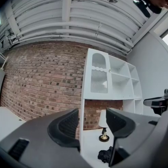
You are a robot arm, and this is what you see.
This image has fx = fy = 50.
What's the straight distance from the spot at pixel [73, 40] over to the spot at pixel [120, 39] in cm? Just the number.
112.1
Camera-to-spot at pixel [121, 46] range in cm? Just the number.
90.6
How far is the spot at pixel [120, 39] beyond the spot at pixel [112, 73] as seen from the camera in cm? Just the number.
19.3
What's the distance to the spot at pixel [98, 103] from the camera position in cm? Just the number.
75.4
